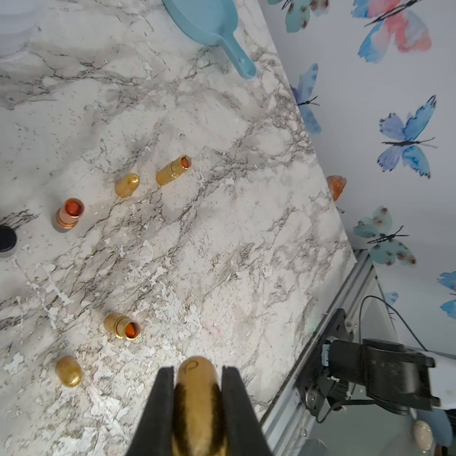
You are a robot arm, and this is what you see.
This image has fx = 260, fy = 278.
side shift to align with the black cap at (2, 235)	Left by 14 cm.
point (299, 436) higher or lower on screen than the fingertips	Lower.
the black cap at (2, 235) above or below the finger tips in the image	Above.
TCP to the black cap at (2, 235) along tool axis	11 cm.
